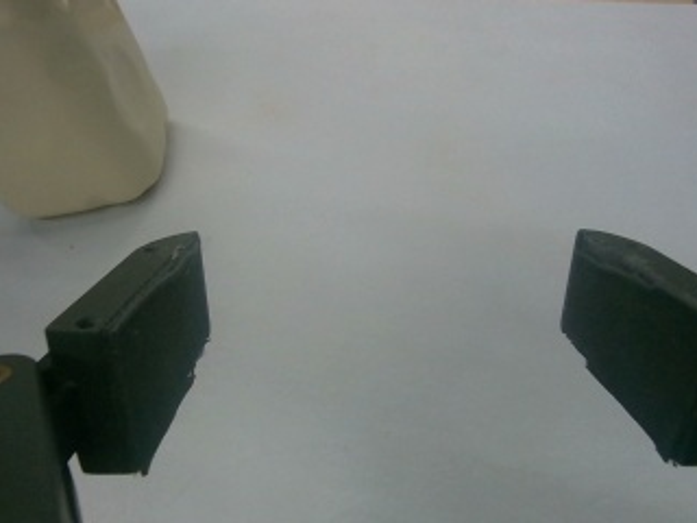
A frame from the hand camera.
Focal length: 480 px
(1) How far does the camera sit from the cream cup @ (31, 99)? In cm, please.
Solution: 18.5cm
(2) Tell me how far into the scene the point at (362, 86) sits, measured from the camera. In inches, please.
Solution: 11.1in
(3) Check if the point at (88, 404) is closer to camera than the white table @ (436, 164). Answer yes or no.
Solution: yes
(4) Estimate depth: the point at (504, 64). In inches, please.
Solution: 11.0in
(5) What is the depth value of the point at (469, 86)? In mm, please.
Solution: 271mm
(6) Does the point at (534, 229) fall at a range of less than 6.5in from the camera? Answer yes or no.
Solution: no
